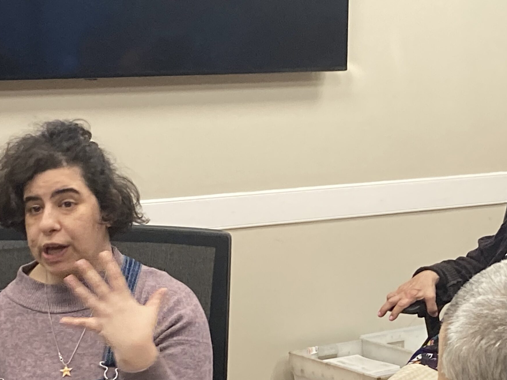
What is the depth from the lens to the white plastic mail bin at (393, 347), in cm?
395.3
